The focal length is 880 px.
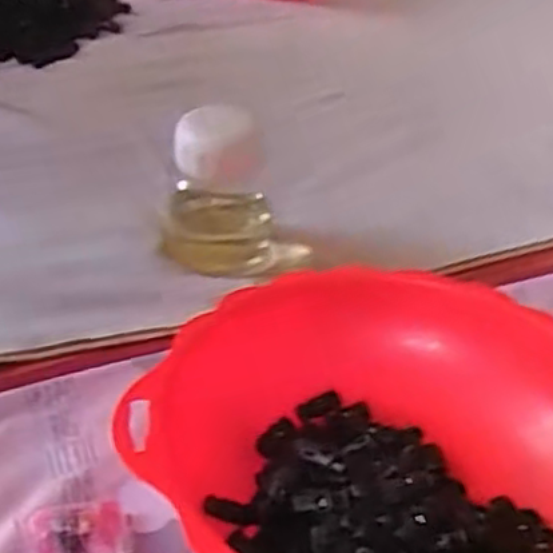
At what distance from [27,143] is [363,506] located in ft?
1.57

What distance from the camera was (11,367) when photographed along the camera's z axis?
534mm

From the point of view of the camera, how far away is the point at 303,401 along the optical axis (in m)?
0.51

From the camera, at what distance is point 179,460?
424mm

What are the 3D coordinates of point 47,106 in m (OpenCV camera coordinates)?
(-0.213, -0.157, 0.824)

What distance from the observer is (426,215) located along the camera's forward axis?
74.1 cm

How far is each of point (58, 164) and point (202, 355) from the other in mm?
337

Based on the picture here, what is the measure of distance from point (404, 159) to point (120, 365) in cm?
34.5

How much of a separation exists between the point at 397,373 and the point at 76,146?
1.294 ft

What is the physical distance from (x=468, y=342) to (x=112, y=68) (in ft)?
1.82

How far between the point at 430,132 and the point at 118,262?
13.12 inches

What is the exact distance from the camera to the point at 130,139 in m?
0.78

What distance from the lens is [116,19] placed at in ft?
3.24

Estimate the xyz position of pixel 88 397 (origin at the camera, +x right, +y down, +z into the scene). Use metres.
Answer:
(-0.113, 0.073, 0.522)

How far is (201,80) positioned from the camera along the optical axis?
2.858 ft

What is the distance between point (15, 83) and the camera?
2.791 feet

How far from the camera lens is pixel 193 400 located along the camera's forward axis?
0.46 m

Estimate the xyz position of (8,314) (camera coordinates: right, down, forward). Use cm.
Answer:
(-17.8, 2.5, 57.5)
